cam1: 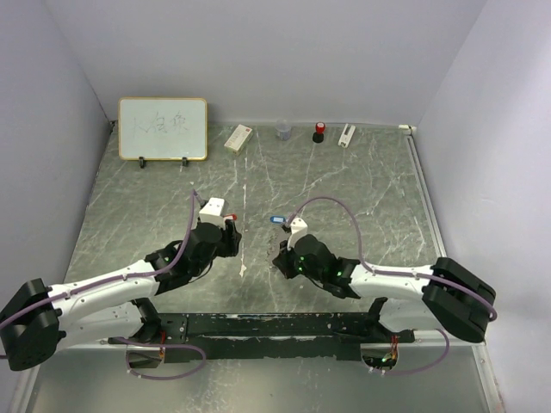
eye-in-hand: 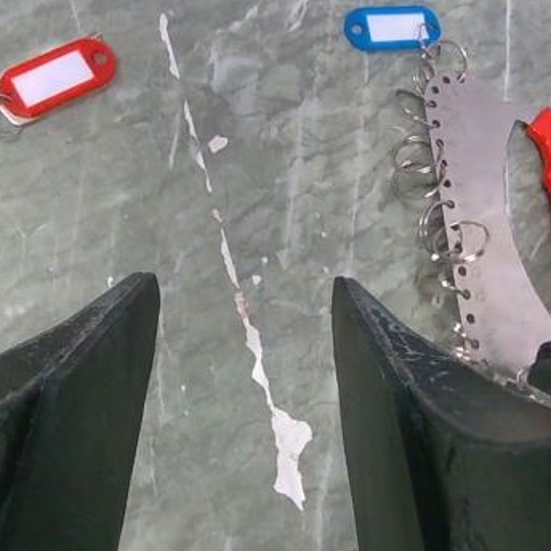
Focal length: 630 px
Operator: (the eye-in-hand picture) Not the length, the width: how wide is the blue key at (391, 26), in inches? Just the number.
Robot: 0.9
